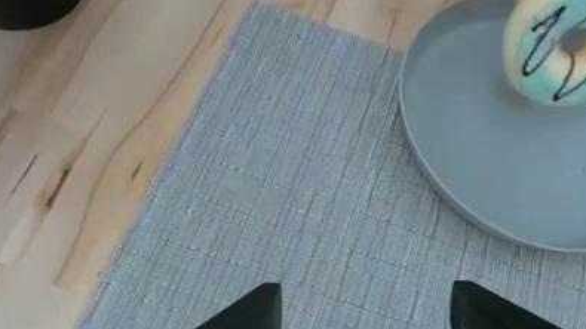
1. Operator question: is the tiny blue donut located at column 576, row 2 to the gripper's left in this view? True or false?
False
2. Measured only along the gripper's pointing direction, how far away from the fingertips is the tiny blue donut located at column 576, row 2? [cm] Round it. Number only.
20
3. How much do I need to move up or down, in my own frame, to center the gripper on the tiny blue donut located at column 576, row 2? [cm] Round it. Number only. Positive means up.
8
